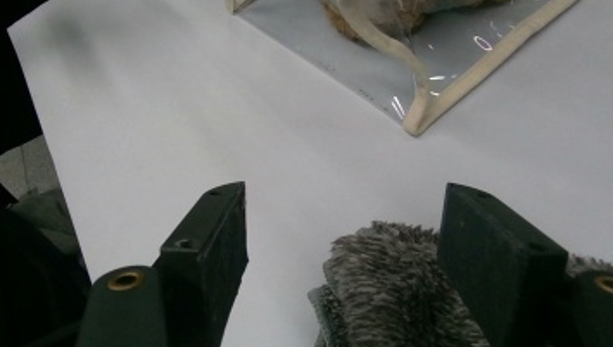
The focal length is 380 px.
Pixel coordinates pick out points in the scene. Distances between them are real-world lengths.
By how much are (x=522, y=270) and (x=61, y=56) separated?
502 millimetres

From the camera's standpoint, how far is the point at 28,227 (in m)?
0.393

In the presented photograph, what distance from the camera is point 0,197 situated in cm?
50.7

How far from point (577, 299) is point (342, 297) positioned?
0.084 metres

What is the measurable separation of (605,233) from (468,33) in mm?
154

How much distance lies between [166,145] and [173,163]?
0.022 metres

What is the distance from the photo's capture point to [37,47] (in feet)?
1.503

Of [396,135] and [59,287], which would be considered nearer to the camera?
[396,135]

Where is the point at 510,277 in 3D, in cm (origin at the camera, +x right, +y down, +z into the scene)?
(3.9, 2.0, 7.0)

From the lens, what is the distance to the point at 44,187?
142.4cm

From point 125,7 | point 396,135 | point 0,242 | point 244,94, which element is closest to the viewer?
point 396,135

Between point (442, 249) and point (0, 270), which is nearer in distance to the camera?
point (442, 249)

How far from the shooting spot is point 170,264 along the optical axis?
6.9 cm

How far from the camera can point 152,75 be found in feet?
1.128

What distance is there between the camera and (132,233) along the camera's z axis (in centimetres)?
23.4

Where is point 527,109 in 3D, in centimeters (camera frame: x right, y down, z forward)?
(11.9, -3.4, 20.2)

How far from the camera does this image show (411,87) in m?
0.238

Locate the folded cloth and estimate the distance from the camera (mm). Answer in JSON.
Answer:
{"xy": [425, 311], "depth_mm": 130}
